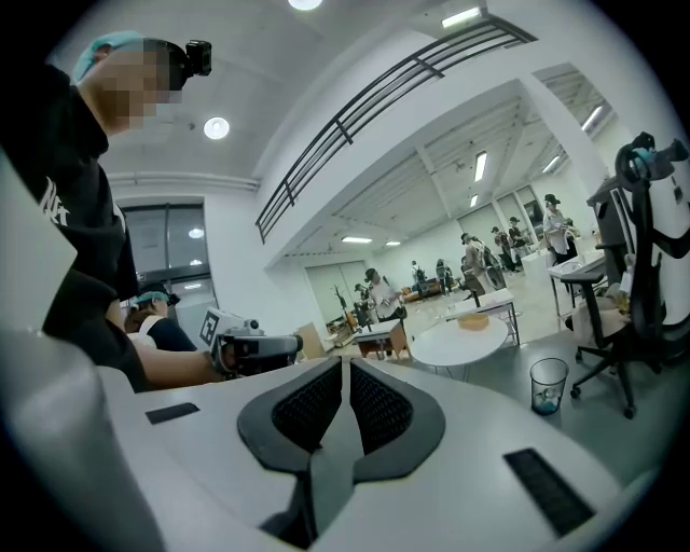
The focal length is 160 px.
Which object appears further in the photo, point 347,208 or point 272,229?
point 272,229

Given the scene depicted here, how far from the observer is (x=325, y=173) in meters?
2.09

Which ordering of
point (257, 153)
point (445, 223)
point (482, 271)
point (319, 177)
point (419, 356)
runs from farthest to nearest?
1. point (445, 223)
2. point (257, 153)
3. point (482, 271)
4. point (319, 177)
5. point (419, 356)

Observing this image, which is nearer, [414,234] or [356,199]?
[356,199]

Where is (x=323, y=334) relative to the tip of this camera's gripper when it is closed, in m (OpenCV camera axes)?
(-0.612, 1.446, 4.281)

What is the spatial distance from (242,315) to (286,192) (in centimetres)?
272.3

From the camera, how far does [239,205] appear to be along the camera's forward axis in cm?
365.9

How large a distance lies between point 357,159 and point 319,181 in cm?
68.6

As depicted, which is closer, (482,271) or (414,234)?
(482,271)

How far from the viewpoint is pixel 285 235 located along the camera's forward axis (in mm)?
2917

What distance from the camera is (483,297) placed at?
4.912 ft

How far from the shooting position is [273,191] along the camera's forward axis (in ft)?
11.19

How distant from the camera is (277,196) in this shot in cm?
317.8

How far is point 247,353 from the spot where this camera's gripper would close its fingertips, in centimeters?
21.0

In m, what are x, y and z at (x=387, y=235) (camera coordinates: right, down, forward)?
(1.422, -1.561, 5.410)

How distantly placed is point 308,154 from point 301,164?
24.1 cm

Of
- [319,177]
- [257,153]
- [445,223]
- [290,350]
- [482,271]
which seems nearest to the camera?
[290,350]

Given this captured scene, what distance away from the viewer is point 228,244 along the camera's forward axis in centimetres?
326.6

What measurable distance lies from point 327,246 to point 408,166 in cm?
307.8

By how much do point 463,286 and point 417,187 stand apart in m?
2.60

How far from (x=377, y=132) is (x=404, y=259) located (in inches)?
195.32

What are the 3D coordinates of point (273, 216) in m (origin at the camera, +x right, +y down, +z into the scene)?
(-1.640, -1.457, 3.348)

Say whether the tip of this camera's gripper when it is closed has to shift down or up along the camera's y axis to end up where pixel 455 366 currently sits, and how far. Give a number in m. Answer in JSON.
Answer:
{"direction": "down", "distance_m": 0.277}

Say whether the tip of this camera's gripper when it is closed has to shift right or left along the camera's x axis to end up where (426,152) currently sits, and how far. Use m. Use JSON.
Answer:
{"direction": "right", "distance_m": 1.100}

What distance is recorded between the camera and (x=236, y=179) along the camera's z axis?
3366 millimetres

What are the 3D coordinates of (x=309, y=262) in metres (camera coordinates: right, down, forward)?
(-1.105, -0.558, 4.873)

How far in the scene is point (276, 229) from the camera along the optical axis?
307.6 cm
